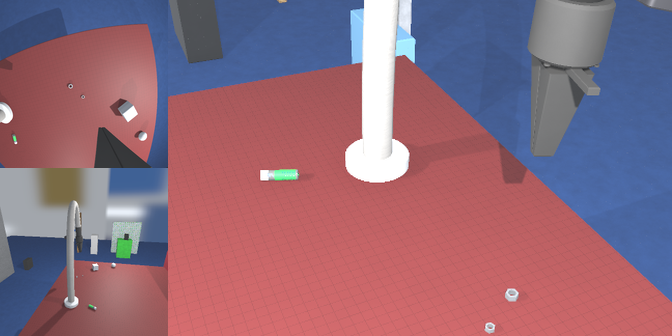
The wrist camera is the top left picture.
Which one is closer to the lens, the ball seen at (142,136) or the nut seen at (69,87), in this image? the nut
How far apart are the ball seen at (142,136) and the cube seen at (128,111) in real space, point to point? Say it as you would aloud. one hundred ninety-six millimetres
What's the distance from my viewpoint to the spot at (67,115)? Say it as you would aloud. three hundred sixty-one millimetres
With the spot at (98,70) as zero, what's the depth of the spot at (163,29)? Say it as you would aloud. eight hundred twenty-three millimetres
